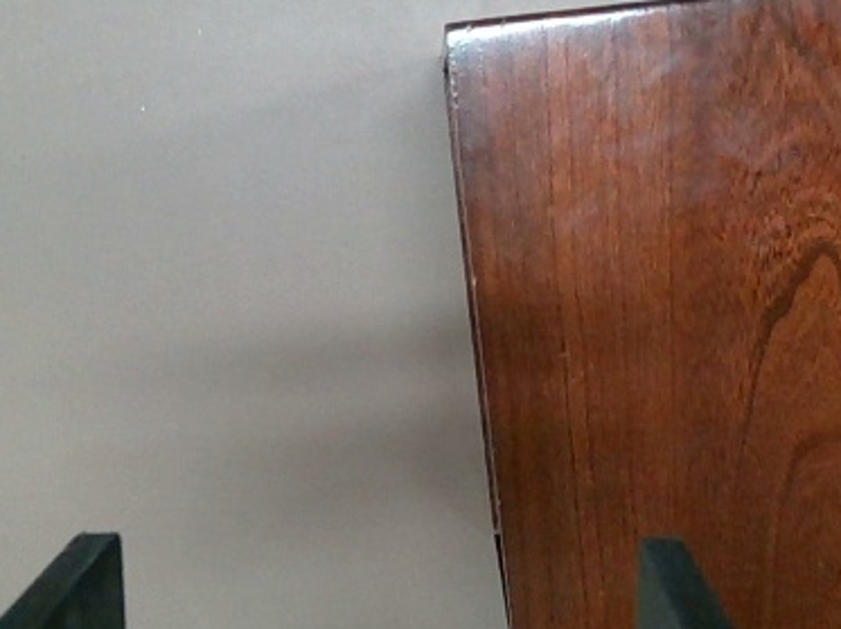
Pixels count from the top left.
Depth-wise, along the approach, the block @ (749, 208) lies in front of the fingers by 0.23 metres.
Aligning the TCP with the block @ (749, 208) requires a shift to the right.
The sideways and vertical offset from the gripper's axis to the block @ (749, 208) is 0.15 metres right and 0.05 metres up.
